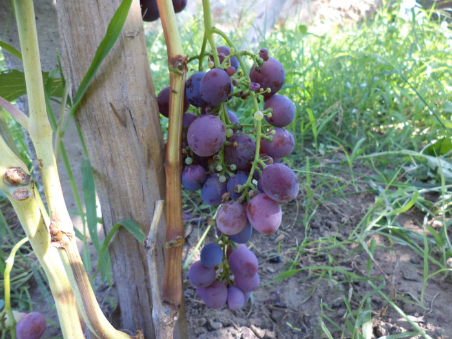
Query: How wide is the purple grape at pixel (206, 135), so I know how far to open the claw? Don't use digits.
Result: two centimetres
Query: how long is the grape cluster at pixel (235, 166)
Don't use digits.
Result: fourteen centimetres
